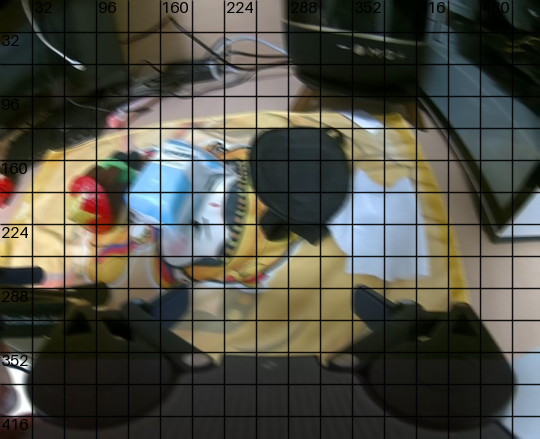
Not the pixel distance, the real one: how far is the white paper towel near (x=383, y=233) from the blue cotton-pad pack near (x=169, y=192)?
roughly 20.3 centimetres
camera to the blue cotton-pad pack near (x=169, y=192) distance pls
roughly 22.5 centimetres
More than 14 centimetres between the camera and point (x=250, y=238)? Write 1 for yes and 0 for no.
1
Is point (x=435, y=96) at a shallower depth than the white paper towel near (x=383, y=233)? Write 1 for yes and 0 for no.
0
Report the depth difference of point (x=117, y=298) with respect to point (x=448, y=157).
roughly -7.9 centimetres
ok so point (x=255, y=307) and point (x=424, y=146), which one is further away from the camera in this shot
point (x=424, y=146)
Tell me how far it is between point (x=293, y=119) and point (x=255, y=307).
roughly 25.8 centimetres
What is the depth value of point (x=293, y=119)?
roughly 33.3 centimetres
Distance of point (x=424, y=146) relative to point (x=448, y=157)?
roughly 4.2 centimetres
